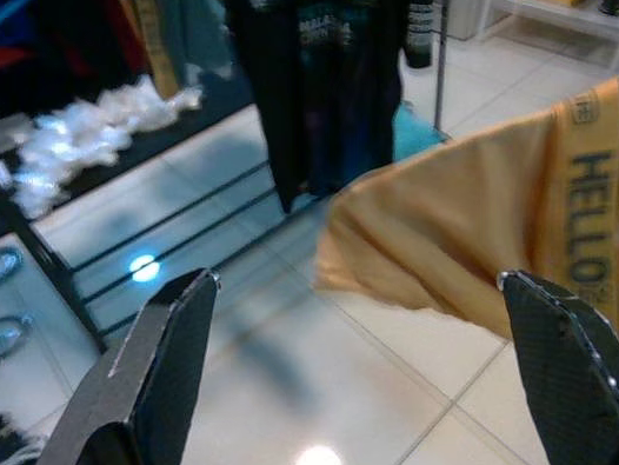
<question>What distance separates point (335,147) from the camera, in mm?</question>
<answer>Somewhere near 1023 mm.</answer>
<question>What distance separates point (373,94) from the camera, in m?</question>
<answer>Approximately 0.953 m.</answer>
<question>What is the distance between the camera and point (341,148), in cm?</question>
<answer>About 102.1 cm.</answer>
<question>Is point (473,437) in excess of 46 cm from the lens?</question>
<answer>yes</answer>
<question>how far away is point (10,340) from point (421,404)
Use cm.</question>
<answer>The distance is about 88.2 cm.</answer>
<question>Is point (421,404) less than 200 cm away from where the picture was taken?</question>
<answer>yes</answer>
